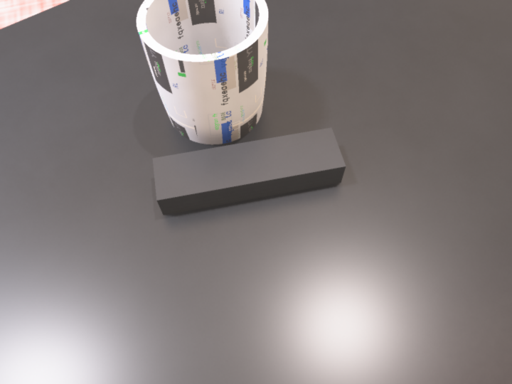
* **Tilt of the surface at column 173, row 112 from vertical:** 4°
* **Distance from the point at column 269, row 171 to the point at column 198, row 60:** 7.4 centimeters
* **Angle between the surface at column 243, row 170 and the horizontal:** 0°
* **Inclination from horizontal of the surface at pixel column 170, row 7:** 89°
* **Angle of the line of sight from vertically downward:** 30°
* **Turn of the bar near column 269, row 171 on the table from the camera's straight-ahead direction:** 80°
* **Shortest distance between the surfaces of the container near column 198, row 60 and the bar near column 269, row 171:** 1.4 centimeters
